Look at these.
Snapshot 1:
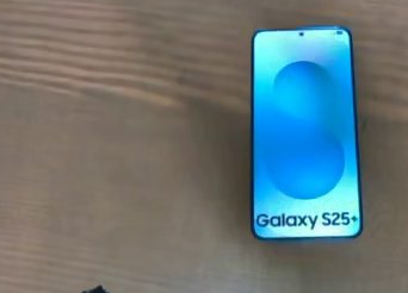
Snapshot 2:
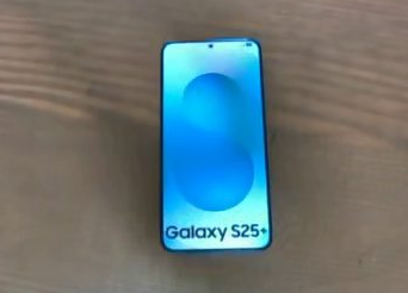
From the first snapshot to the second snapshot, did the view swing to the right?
yes

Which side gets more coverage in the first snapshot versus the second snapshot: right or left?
left

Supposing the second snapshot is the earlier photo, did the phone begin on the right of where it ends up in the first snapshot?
no

